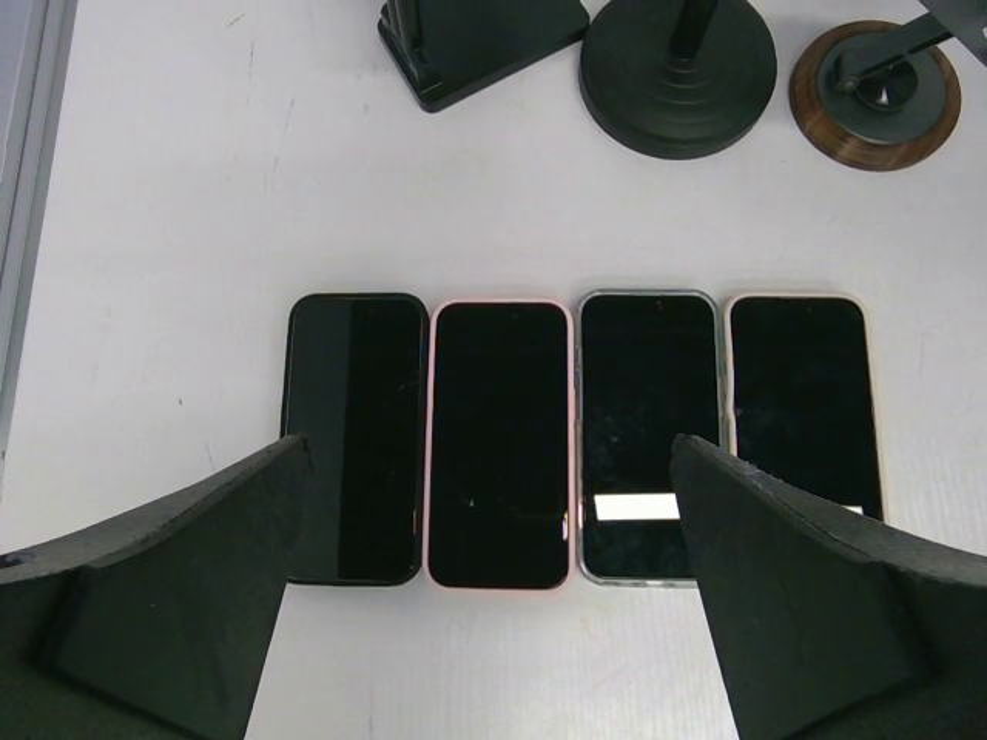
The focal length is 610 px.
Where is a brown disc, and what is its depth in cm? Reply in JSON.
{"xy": [841, 145], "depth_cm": 33.7}
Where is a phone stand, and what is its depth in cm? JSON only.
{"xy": [676, 73], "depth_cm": 33.8}
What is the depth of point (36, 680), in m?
0.063
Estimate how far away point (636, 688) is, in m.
0.293
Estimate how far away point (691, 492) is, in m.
0.136
